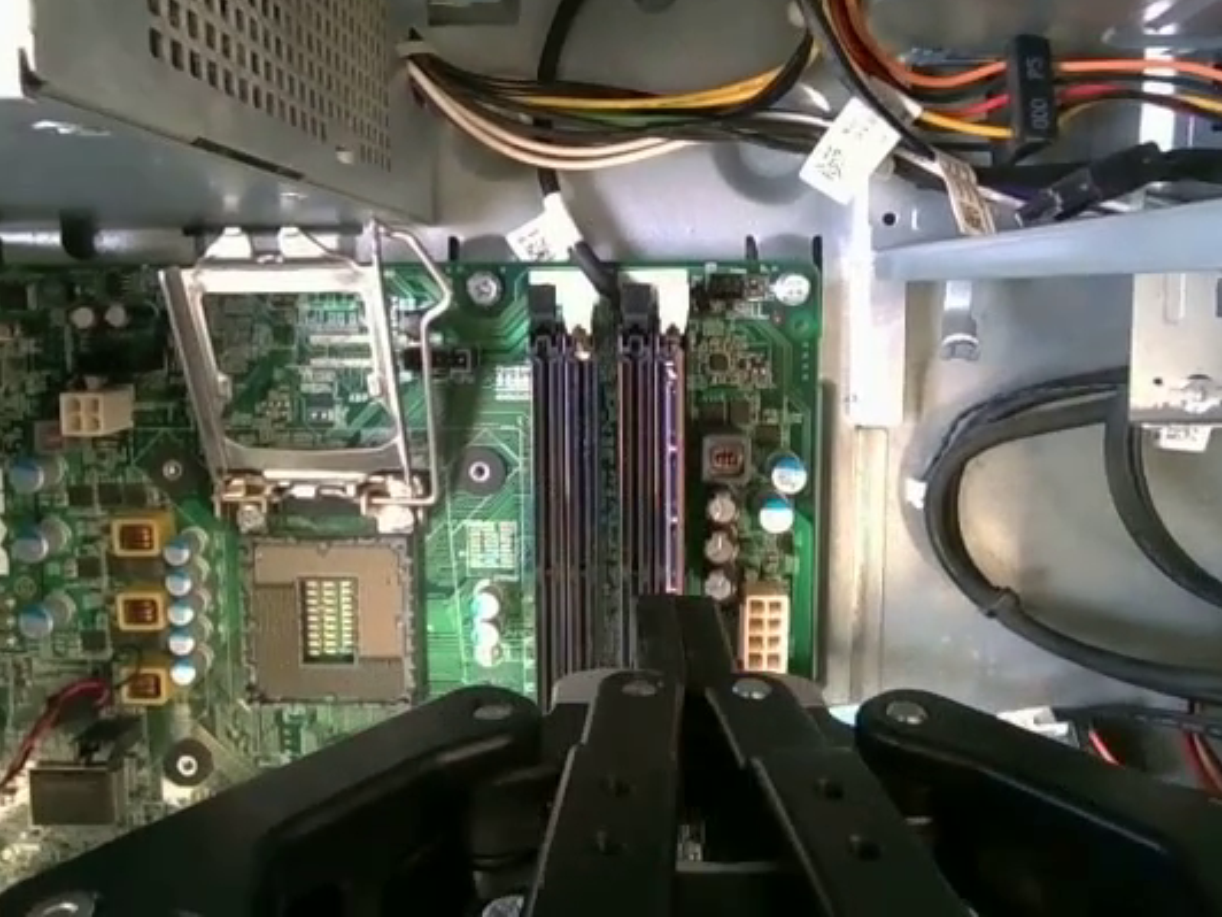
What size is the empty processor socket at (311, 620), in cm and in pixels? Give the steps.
Actual span ~ 3.8 cm
Edge pixels: (253, 620), (410, 620)
Apparent span = 410 - 253 = 157 px
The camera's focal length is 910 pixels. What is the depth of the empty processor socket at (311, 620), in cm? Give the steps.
Depth = focal length * actual span / apparent span = 910 * 3.8 / 157 = 22.0 cm
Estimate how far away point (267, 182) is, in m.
0.129
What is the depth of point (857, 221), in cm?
21.8
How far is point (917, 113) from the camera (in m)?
0.179
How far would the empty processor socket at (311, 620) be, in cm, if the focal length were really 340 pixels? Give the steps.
Depth = focal length * actual span / apparent span = 340 * 3.8 / 157 = 8.2 cm
